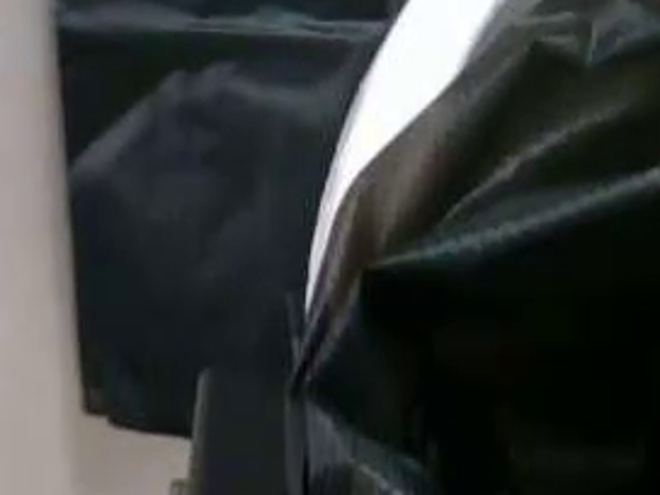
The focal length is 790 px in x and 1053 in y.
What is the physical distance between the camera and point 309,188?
32.4cm

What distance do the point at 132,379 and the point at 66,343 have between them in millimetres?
85

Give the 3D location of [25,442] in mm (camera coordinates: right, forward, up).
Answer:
(-166, 409, -80)

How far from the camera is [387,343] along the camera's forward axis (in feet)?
0.359

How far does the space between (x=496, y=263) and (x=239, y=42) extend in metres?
0.226

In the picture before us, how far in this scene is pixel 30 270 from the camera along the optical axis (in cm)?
38.1

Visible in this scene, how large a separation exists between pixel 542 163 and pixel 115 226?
0.805ft

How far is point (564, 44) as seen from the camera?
112 millimetres

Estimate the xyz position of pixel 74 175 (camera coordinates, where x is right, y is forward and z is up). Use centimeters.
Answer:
(-10.6, 32.0, 2.2)

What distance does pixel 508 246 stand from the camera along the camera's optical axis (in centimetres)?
10.5

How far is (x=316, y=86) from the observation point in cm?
32.1

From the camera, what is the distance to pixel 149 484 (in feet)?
1.511

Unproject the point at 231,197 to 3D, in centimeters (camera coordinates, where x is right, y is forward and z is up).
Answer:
(-4.0, 32.2, 1.5)

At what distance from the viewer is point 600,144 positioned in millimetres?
107

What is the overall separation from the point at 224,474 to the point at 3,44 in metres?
0.288

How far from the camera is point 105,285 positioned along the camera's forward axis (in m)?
0.327
